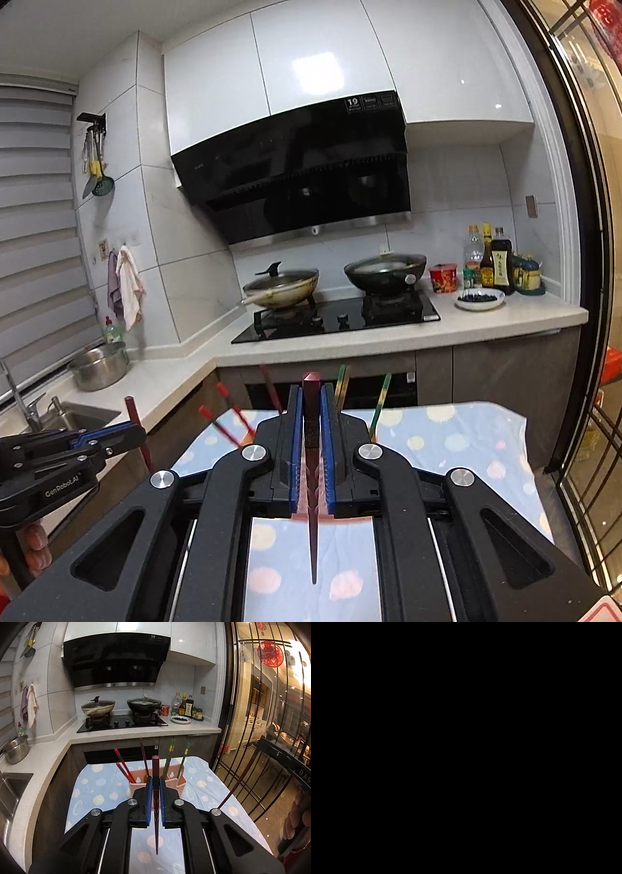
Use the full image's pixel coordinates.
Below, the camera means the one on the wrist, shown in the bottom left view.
The camera is separated from the spot at pixel 250,715 by 221.7 cm.
The straight-line distance between the cloth-covered table located at 109,789 and the spot at pixel 120,740 is 44.7 cm.
From where the picture was taken, the cloth-covered table located at 109,789 is about 44.1 cm away.
